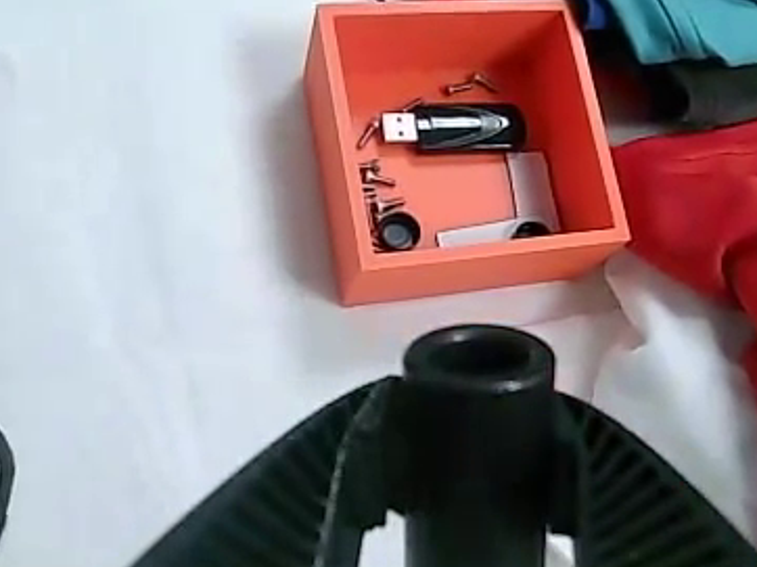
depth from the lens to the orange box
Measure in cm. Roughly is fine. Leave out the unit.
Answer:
37
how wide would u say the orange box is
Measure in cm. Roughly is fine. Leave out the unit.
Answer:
11
